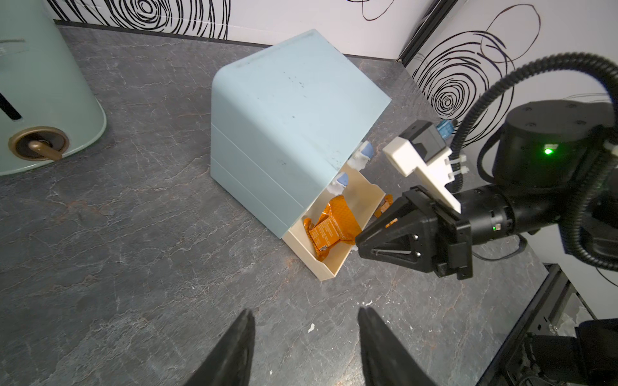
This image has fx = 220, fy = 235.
How far off is the orange cookie from whoever took this picture in centimetres? Digits only.
=> 30
Figure out whether the orange cookie lies left or right of the hand.
=> right
